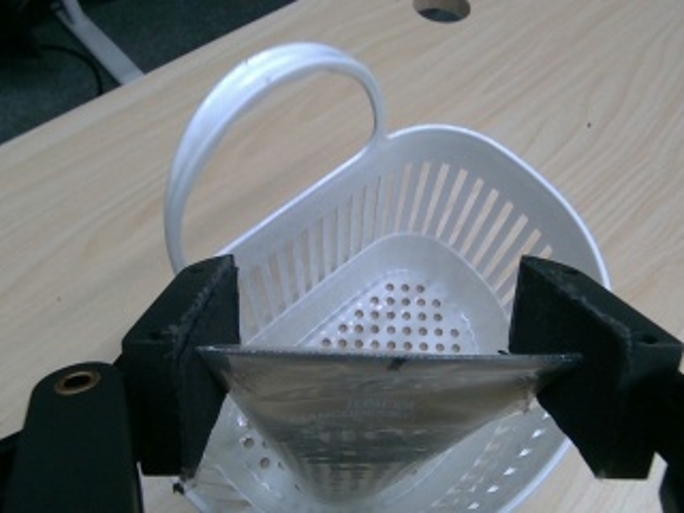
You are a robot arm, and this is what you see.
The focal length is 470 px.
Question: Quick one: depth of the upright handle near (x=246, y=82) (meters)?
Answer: 0.116m

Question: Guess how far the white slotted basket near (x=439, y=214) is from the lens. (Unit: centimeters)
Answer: 22.3cm

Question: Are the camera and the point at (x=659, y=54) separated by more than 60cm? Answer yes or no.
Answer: no

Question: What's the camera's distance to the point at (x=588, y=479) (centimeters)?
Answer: 21.7cm

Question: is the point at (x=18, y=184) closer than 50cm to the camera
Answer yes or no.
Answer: yes

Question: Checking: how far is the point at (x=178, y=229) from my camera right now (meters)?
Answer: 0.127m

